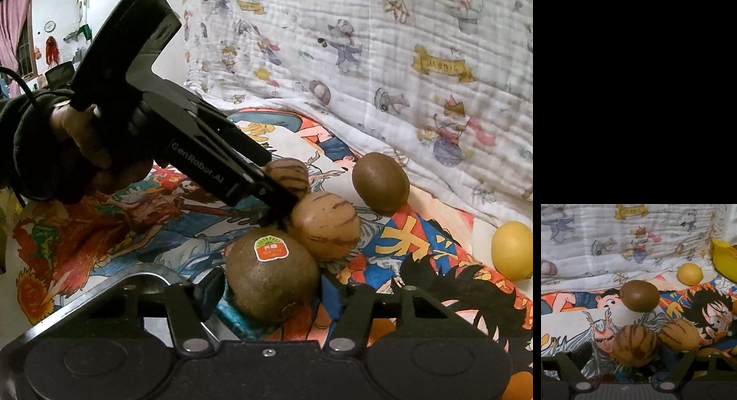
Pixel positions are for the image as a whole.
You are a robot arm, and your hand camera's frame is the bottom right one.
distance the striped tan fruit at 635,346 and the printed white cloth at 585,223 -> 18.5 cm
How far is it from the yellow bowl at 734,266 over to the yellow lemon at 690,273? -> 20.2 cm
How much jaw opening does the brown kiwi at 639,295 require? -> 6.6 cm
How much jaw opening does the striped tan fruit at 635,346 require? -> 4.5 cm
